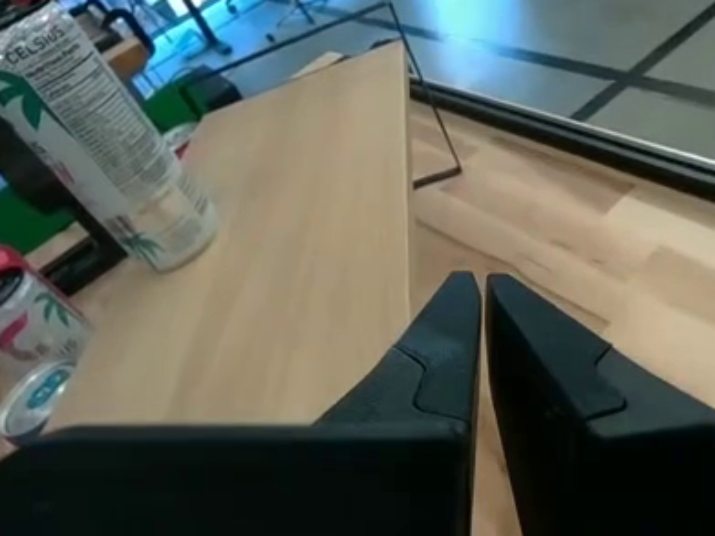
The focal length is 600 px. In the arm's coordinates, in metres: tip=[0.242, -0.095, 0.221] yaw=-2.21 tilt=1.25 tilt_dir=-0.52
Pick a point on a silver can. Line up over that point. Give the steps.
Silver can: pixel (33, 396)
Where the gripper would land: below the picture
Error right in the picture: about -0.271 m
Error up in the picture: about 0.096 m
Picture right, in the arm's axes = (cos(yaw), sin(yaw)) = (cos(-2.21), sin(-2.21)) = (-0.597, -0.803)
Picture up, in the arm's axes = (-sin(yaw), cos(yaw)) = (0.803, -0.597)
Move = error right * picture right + error up * picture up = -0.271 * (-0.597, -0.803) + 0.096 * (0.803, -0.597) = (0.239, 0.160) m
New position = tip + move = (0.242, -0.095) + (0.239, 0.160) = (0.481, 0.065) m
Distance to move = sqrt(0.239^2 + 0.160^2) = 0.288 m
Already lined up (within 0.02 m)? 0.288 >= 0.02, so no
